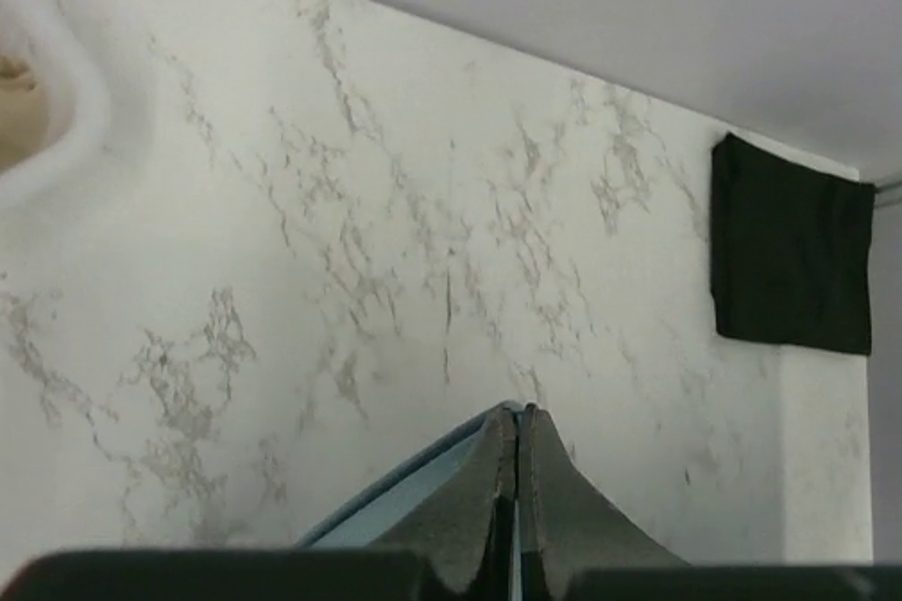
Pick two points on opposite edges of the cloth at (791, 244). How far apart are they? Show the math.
True size ≈ 18.3 cm
Endpoints: (789, 342), (793, 163)
Size in the image = √((793 − 789)² + (342 − 163)²) = 179 px
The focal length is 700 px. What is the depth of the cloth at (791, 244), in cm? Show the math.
Distance from the camera = focal length × true size / size in the image = 700 × 18.3 / 179 = 71.6 cm
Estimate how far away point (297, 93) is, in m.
0.466
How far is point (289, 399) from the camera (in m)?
0.446
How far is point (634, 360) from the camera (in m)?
0.600
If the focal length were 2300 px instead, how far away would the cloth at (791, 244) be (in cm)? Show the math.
Distance from the camera = focal length × true size / size in the image = 2300 × 18.3 / 179 = 235.1 cm
